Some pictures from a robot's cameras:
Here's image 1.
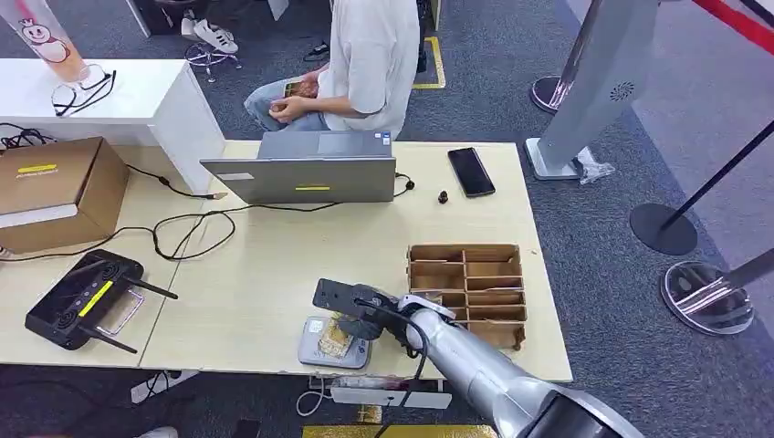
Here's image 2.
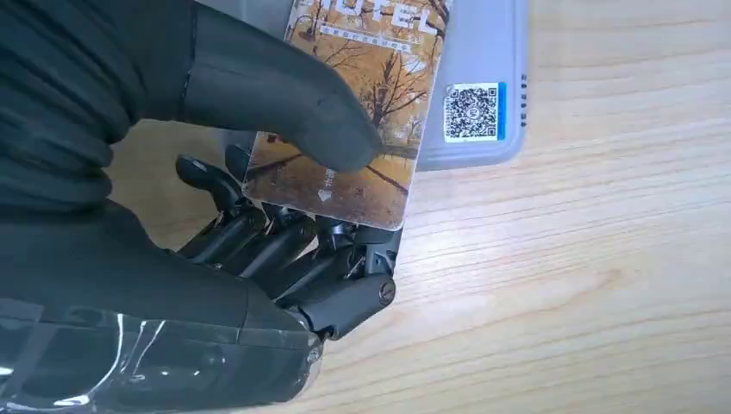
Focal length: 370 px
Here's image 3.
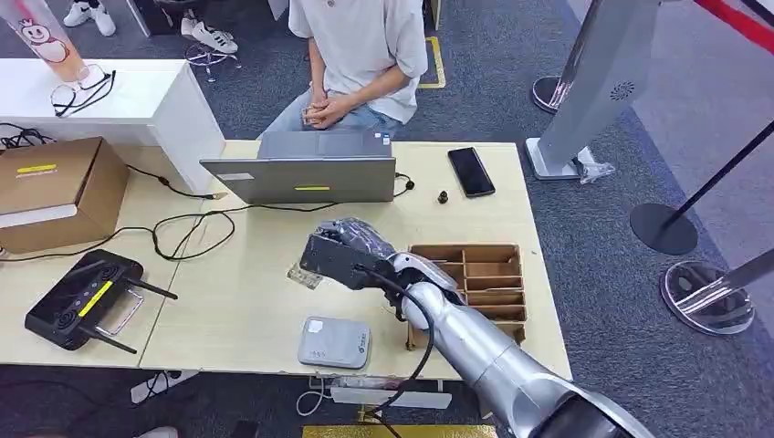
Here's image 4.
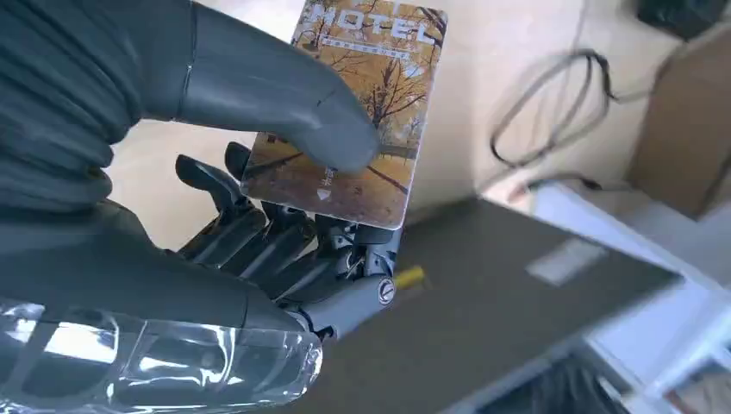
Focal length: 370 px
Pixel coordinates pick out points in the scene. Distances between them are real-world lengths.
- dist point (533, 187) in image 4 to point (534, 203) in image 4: 0.034m
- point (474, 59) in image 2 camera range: 0.151m
